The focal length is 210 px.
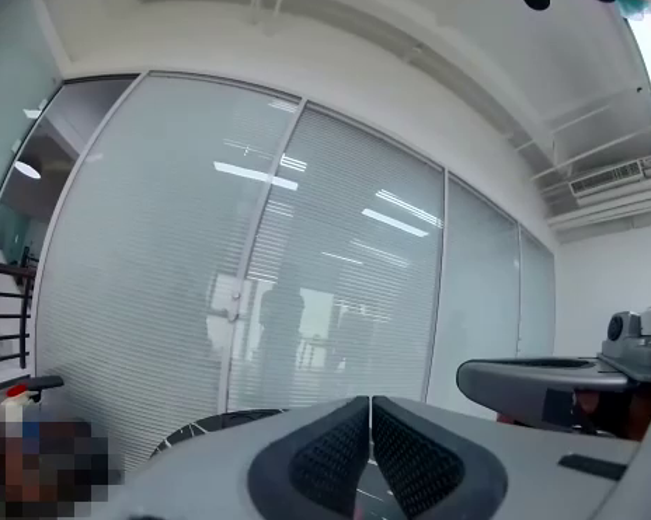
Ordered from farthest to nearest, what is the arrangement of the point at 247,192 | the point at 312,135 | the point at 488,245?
1. the point at 488,245
2. the point at 312,135
3. the point at 247,192

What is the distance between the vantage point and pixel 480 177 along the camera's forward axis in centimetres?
148.8

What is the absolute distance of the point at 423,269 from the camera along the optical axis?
1.131 meters

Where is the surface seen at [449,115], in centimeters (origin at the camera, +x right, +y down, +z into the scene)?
(103.9, -136.4, 155.7)

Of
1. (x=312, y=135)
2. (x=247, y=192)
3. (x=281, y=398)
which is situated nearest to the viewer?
(x=281, y=398)

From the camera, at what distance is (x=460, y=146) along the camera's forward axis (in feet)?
4.901

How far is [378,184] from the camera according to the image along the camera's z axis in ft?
3.845

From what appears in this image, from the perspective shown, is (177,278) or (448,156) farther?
(448,156)

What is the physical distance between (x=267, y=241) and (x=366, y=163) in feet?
2.359

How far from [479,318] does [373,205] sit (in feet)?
3.446

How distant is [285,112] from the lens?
1.118m

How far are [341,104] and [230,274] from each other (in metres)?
1.198

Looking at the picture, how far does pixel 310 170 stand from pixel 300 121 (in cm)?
33.8

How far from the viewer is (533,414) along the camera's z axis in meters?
0.053

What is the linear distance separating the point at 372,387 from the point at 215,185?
1.215m

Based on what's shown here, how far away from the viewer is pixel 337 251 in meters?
1.024

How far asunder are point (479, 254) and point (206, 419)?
5.903 feet

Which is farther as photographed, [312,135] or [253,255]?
[312,135]

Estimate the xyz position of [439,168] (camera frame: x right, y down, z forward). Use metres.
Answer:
(0.789, -0.688, 1.350)

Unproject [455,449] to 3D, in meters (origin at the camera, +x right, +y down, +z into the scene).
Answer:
(0.037, 0.057, 0.041)

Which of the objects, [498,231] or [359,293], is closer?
[359,293]

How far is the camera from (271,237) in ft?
3.158

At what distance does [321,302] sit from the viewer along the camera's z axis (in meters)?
0.955
